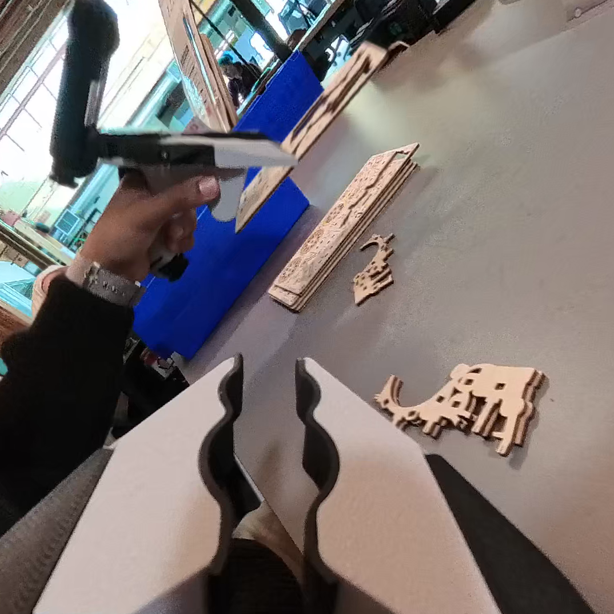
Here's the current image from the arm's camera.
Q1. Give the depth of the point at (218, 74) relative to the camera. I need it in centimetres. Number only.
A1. 128.6

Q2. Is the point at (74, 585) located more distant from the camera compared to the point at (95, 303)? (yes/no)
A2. No.

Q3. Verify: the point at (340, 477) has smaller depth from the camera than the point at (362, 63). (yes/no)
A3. Yes.

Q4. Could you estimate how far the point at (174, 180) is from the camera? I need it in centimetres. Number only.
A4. 39.4

